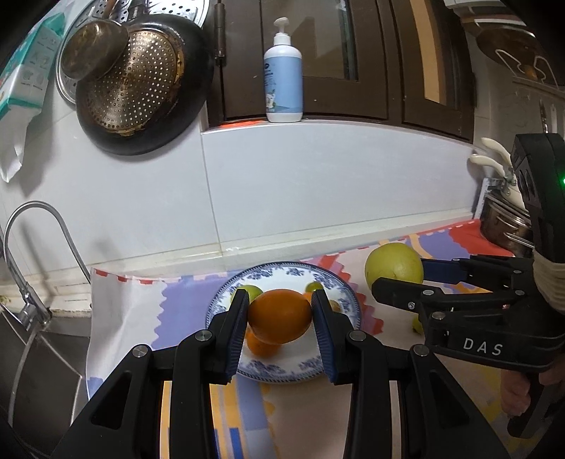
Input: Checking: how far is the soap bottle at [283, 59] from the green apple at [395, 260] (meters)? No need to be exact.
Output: 0.31 m
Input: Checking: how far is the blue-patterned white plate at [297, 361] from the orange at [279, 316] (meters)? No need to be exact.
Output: 0.16 m
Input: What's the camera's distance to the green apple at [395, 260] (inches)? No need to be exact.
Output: 6 in
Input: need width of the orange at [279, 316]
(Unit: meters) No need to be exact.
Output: 0.03 m
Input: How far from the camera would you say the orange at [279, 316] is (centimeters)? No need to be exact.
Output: 10 cm
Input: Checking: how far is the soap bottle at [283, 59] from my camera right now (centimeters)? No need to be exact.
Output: 24 cm
